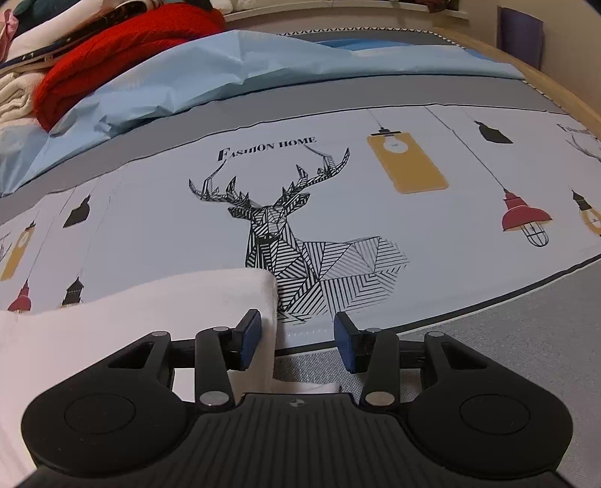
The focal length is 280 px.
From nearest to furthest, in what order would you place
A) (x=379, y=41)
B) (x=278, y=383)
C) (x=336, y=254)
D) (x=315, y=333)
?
(x=278, y=383)
(x=315, y=333)
(x=336, y=254)
(x=379, y=41)

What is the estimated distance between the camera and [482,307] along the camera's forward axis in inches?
6.80

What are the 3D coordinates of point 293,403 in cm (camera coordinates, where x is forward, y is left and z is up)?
(5.7, 0.1, -3.4)

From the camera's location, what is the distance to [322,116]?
1.213 feet

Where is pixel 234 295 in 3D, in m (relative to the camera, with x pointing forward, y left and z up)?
(0.172, 0.040, -0.028)

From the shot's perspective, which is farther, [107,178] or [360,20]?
[360,20]

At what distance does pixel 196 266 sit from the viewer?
0.769 ft

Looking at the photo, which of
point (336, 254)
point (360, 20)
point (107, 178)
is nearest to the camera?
point (336, 254)

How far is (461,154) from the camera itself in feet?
0.931

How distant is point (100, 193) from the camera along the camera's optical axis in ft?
1.147

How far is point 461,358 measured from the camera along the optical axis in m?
0.074

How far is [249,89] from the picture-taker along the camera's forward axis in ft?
1.535

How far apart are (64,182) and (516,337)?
724 millimetres

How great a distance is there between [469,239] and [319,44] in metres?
0.560

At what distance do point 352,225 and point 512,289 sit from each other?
14.9 centimetres

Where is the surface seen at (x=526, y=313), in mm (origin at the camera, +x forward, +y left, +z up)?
(160, -177, -48)

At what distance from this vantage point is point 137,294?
0.185 meters

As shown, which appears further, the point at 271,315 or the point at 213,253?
the point at 213,253

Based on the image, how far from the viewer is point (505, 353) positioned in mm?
148

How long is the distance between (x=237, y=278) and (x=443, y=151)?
0.907 feet

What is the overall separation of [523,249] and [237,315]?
247mm

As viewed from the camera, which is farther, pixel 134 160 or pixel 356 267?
pixel 134 160

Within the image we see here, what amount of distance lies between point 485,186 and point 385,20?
1.060m
